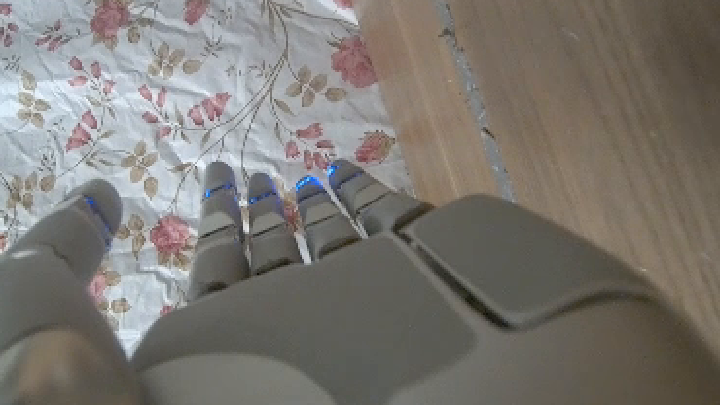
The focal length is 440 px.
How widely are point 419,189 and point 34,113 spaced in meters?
0.496

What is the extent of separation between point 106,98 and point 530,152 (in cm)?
48.7

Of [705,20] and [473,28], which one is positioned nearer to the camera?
[705,20]

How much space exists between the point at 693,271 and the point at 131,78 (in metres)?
0.533

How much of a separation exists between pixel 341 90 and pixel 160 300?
314mm

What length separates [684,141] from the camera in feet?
0.490

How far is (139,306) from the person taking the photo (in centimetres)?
47.6

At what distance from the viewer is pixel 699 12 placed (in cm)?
12.9

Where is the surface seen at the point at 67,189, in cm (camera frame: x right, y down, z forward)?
(-37.0, -1.2, 48.6)

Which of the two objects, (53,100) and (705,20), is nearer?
(705,20)

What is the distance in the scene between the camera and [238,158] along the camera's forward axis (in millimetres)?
503

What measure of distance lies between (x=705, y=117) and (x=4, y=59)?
67.3 cm

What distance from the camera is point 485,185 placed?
0.312m

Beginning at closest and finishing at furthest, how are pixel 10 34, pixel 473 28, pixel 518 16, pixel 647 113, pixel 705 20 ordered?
pixel 705 20, pixel 647 113, pixel 518 16, pixel 473 28, pixel 10 34

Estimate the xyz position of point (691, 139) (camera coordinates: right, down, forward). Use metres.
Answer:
(0.090, -0.017, 0.147)

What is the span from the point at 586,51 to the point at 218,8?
460mm

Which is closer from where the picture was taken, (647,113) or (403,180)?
(647,113)

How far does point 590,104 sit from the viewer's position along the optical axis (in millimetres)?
182

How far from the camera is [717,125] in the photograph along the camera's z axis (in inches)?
5.43

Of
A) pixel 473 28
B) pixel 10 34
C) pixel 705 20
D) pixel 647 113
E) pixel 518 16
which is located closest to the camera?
pixel 705 20

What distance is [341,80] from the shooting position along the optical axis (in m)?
0.527

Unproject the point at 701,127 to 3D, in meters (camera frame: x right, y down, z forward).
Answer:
(0.089, -0.020, 0.142)

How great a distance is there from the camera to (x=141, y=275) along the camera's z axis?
1.571 ft
